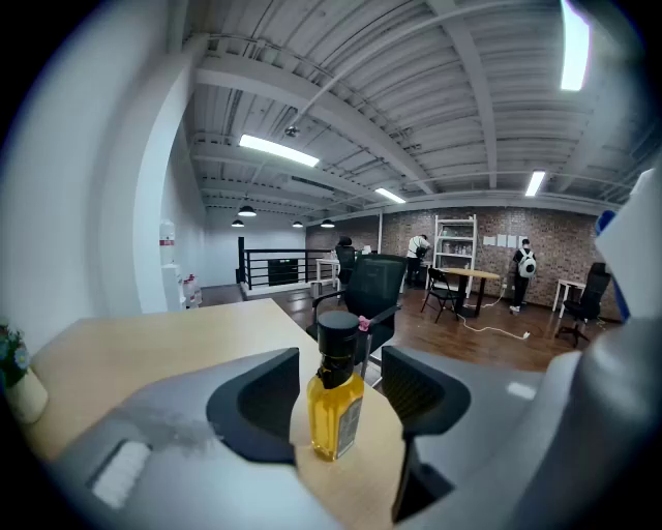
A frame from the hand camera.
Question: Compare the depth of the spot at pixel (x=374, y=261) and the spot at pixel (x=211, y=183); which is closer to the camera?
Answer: the spot at pixel (x=374, y=261)

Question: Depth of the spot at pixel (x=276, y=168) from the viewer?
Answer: 2.83 m

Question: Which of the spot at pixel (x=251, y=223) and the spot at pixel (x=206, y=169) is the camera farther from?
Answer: the spot at pixel (x=251, y=223)

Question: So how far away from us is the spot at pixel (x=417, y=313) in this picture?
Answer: 2.51 m

